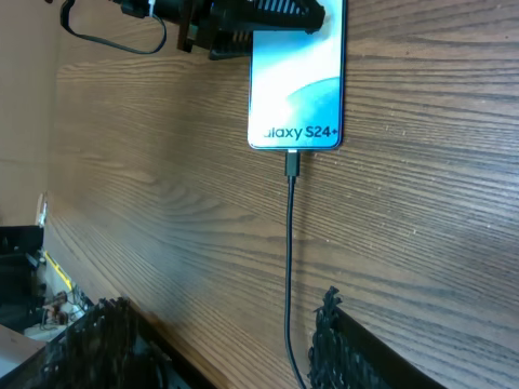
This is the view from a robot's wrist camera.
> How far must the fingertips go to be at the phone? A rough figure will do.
255 mm.
